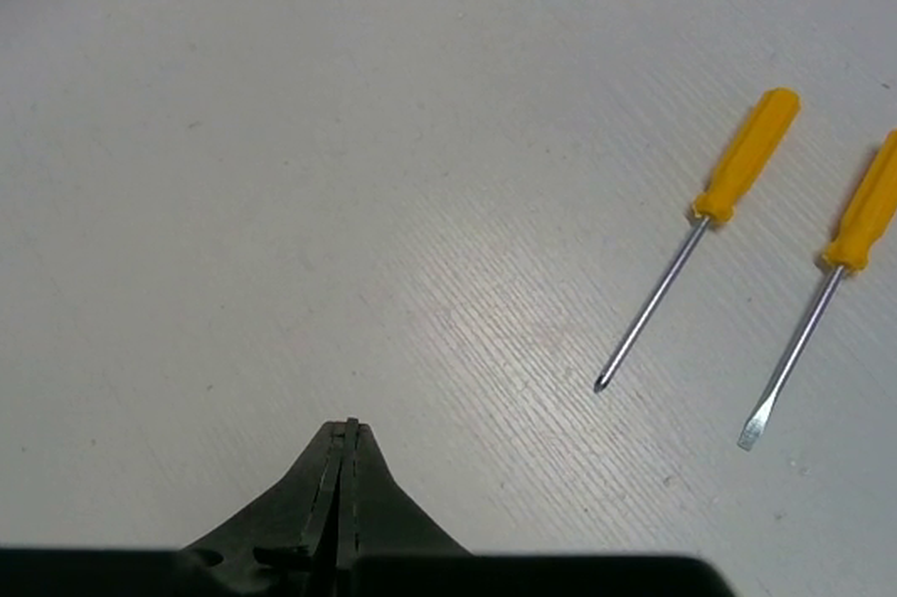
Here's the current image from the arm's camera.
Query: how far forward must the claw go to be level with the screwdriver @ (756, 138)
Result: 18.9 cm
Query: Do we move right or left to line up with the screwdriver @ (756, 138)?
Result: right
